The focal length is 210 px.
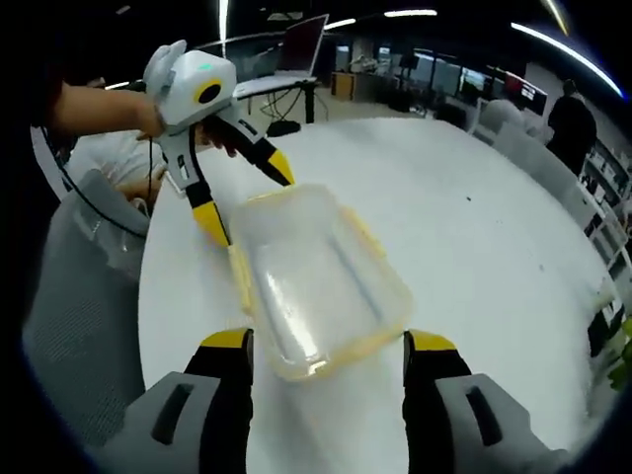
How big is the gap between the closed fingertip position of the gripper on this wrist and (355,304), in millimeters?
75

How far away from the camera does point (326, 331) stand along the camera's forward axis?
18.3 cm

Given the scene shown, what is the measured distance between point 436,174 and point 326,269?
346mm

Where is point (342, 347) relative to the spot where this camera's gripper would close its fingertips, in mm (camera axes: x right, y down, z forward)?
(5, 40, 42)

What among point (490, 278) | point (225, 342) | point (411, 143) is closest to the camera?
point (225, 342)

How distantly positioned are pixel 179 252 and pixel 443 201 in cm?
43.9

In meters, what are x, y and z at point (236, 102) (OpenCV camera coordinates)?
(-0.094, -0.148, 0.174)

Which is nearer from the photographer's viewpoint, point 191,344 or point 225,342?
point 225,342

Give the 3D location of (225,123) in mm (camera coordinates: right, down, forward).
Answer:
(-102, -120, 175)

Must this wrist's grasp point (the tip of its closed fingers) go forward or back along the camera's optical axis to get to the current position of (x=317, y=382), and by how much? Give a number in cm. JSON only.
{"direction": "forward", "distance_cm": 2.6}

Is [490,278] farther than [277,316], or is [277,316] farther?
[490,278]

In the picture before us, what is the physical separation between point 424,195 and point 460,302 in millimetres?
207

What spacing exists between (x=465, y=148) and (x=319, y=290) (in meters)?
0.709

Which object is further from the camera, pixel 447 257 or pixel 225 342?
pixel 447 257

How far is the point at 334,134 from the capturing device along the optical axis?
52.2cm

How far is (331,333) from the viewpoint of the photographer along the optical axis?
182 millimetres

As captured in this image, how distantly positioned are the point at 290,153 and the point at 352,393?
44.7 centimetres

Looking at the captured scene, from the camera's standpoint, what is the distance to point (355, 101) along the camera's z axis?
13.142 ft

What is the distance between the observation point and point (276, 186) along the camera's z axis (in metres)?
0.347

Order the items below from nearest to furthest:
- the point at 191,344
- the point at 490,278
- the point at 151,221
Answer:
the point at 191,344 → the point at 490,278 → the point at 151,221

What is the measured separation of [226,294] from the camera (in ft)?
0.691

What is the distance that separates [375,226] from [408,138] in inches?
16.60

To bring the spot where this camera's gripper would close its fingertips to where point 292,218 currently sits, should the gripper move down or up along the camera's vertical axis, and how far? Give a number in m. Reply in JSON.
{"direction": "up", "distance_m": 0.080}

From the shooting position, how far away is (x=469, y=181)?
392 millimetres

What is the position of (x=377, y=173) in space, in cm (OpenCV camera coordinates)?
(10.2, -12.9, 37.9)

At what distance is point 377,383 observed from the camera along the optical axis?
0.152m

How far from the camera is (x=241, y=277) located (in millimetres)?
145
